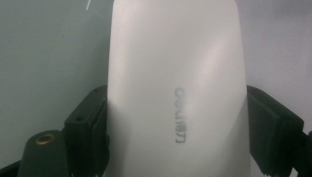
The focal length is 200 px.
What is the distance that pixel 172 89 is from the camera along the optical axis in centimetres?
8.0

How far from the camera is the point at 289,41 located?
0.763 ft

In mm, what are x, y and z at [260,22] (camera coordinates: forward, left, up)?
(259, -137, 87)

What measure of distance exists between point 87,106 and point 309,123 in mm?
192

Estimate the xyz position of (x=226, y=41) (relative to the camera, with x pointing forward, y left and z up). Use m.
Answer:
(0.085, -0.030, 0.020)

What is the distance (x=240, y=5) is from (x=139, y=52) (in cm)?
26.2

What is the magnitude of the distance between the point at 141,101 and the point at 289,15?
0.273 metres

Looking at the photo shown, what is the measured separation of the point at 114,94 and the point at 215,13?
0.056m

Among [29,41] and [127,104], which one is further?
[29,41]

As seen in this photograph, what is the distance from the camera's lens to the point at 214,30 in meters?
0.086

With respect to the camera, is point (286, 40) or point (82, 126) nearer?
point (82, 126)

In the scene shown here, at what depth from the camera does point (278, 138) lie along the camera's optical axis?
0.068m

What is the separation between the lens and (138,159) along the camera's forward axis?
0.078 meters

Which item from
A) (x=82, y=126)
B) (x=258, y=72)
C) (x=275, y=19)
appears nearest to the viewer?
(x=82, y=126)

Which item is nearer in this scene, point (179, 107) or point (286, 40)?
point (179, 107)

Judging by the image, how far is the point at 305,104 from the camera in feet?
0.613

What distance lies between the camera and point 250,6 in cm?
28.1

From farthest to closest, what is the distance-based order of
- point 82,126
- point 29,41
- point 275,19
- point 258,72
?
point 29,41 > point 275,19 > point 258,72 > point 82,126

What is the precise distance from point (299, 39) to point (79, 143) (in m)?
0.266

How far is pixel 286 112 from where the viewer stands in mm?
70

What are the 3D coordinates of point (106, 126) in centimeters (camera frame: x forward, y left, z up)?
(8.3, 2.0, -1.6)

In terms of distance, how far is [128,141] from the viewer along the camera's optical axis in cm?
8.0

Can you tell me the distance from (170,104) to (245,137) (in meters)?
0.035
